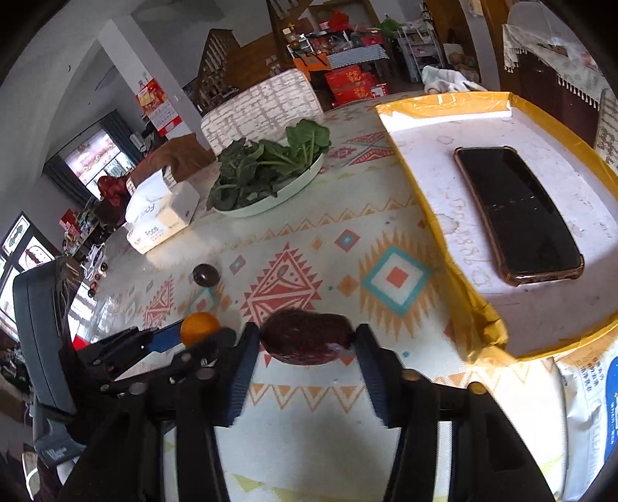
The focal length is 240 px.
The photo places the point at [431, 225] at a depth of 11 cm.
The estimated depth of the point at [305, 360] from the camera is 11 cm.
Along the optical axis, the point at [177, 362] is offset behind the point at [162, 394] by 6 cm.
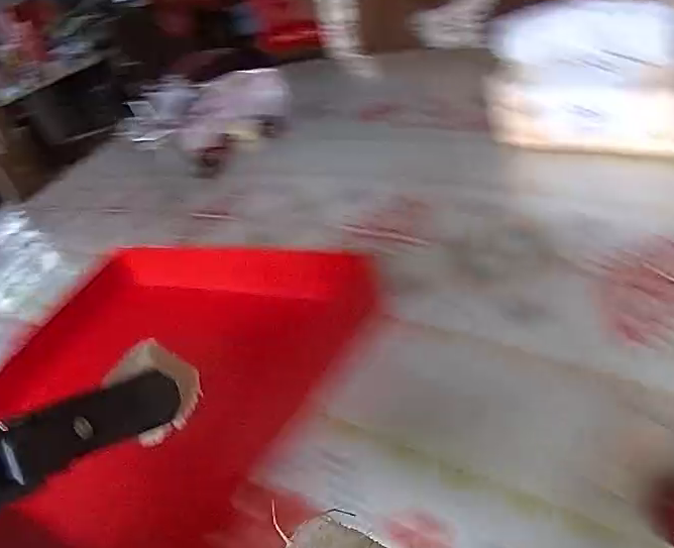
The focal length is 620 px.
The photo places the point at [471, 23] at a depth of 93 cm.
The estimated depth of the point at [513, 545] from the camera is 20 cm.
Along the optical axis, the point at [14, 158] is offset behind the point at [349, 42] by 294 cm.
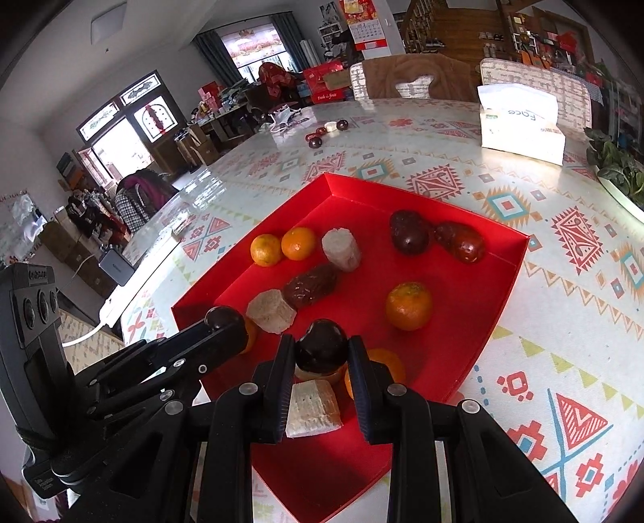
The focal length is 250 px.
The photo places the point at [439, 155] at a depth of 29 cm.
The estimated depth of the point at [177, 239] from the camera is 39 cm.
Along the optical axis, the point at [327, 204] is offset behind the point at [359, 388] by 21 cm.
